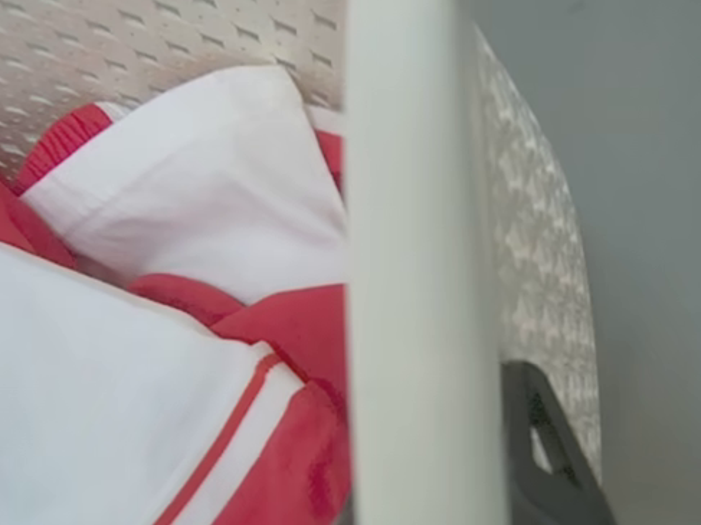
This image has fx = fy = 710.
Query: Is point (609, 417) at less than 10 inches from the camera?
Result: yes
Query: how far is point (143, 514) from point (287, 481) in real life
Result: 1.7 inches
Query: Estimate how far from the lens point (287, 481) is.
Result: 6.9 inches
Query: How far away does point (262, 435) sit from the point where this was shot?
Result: 7.2 inches
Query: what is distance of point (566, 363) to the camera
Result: 6.1 inches
